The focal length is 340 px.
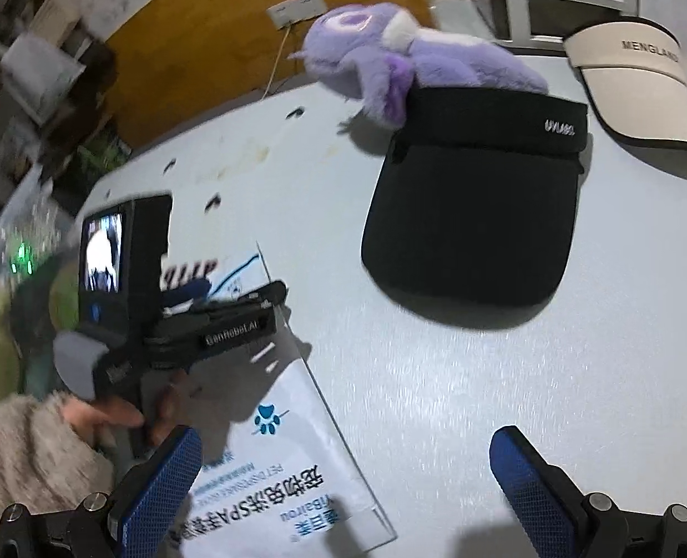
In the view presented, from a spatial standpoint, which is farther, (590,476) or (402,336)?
(402,336)

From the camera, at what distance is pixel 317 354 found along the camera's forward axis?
0.24 meters

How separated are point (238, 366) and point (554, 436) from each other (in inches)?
9.22

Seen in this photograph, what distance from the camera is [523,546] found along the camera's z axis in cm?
12.7

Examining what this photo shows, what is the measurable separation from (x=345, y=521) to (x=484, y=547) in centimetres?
8.8

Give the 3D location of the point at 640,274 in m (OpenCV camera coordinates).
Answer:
(0.208, -0.013, 0.175)

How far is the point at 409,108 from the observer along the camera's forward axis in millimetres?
219

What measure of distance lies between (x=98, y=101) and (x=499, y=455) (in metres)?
1.66

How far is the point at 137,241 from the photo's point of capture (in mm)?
171

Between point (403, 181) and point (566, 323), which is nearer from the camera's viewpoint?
point (566, 323)

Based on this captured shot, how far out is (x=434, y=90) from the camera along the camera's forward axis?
0.20 m

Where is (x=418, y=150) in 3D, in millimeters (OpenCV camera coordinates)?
(51, -91, 223)

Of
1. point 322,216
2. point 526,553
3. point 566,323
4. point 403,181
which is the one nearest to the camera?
point 526,553

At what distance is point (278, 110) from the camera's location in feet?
1.50

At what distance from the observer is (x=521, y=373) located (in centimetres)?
18.1

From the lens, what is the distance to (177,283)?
351 mm

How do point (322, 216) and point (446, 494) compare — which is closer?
point (446, 494)

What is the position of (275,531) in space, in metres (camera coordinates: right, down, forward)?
(-0.048, 0.168, 0.183)

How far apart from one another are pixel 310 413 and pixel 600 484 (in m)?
0.20

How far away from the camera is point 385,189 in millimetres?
246

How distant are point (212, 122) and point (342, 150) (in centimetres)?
34.2

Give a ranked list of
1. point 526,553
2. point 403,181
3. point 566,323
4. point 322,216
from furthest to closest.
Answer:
point 322,216 > point 403,181 > point 566,323 > point 526,553

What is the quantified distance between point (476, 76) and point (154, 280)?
26.7 centimetres
